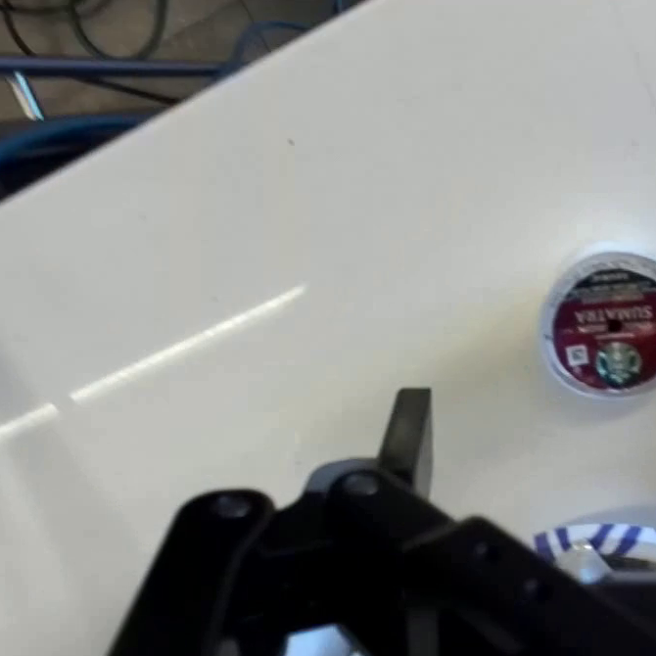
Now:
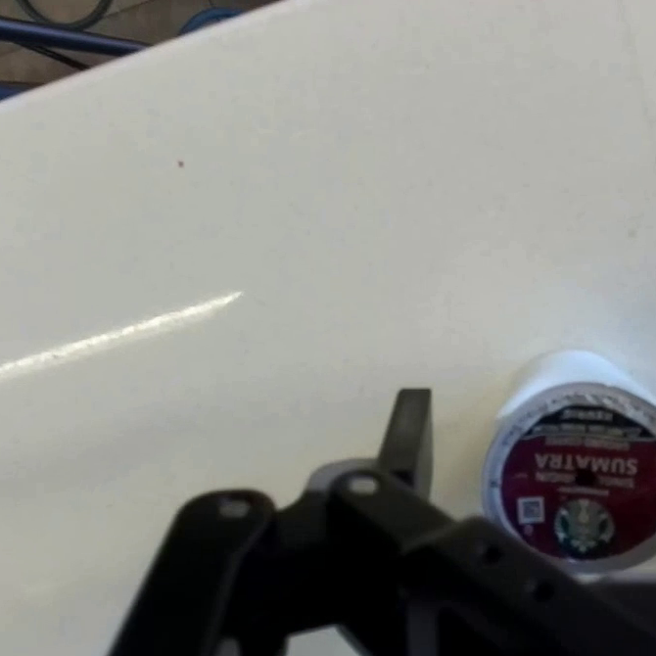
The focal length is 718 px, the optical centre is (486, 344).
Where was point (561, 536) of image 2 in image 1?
[602, 372]
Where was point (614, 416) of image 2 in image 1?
[629, 275]
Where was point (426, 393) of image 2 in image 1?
on the gripper
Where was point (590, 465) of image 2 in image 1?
[617, 315]
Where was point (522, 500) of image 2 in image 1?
[569, 349]
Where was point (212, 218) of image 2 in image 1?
[317, 179]
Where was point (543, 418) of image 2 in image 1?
[578, 283]
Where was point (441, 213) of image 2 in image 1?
[483, 150]
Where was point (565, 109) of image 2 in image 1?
[566, 54]
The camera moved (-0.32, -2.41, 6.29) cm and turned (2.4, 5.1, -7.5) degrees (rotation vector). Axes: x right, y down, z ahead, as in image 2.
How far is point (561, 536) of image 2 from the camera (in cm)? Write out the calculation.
Same point in image 1: (602, 372)
Lens distortion: small
Corrected for the turn = (602, 372) rotated by (-2.4, -5.1, 7.5) degrees = (531, 412)
Shift in y = 412 − 536 = -124 px
Pixels from centre = 412 − 344 = 68 px
Depth = (focal length × move down − pixels from centre × move ahead) ÷ shift = (718 × (-2.41) − 68 × 6.29) ÷ (-124) = (-1730.38 − 427.72) ÷ (-124) = -2158.1 ÷ (-124) = 17.4 cm
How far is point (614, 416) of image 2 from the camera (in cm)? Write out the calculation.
Same point in image 1: (629, 275)
Lens distortion: small
Corrected for the turn = (629, 275) rotated by (-2.4, -5.1, 7.5) degrees = (569, 321)
Shift in y = 321 − 416 = -95 px
Pixels from centre = 321 − 344 = -23 px
Depth = (focal length × move down − pixels from centre × move ahead) ÷ shift = (718 × (-2.41) − (-23) × 6.29) ÷ (-95) = (-1730.38 − (-144.67)) ÷ (-95) = -1585.71 ÷ (-95) = 16.7 cm
